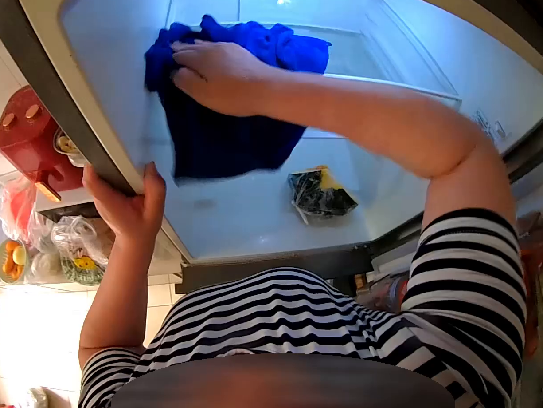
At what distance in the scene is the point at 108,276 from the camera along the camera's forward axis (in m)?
0.297

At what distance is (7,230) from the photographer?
710 mm

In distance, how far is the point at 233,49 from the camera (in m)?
0.229

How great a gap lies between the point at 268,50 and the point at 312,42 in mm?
77

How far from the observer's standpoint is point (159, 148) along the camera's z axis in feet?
0.825

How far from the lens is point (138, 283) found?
299 millimetres

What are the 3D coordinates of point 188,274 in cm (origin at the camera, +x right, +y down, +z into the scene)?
(-20.2, 17.4, 63.1)

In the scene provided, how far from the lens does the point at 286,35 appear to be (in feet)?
0.992

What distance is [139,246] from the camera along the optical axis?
10.96 inches

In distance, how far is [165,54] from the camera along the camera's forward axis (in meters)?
0.232

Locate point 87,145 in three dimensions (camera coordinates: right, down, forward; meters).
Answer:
(-0.144, -0.048, 0.175)

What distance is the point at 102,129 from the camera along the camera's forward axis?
161 mm

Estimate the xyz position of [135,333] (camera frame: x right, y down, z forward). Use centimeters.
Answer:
(-18.2, 17.9, 30.9)
